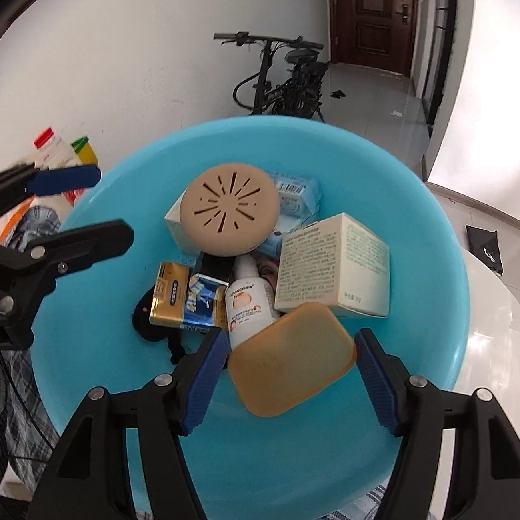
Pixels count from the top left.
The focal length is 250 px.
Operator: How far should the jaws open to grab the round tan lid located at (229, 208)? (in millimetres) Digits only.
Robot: 81
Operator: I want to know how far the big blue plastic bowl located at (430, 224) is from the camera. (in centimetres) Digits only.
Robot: 13.6
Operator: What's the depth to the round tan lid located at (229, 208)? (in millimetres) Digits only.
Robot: 182
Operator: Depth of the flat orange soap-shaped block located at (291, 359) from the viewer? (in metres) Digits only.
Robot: 0.109
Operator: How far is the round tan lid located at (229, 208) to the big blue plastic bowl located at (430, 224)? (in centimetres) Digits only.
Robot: 14.4
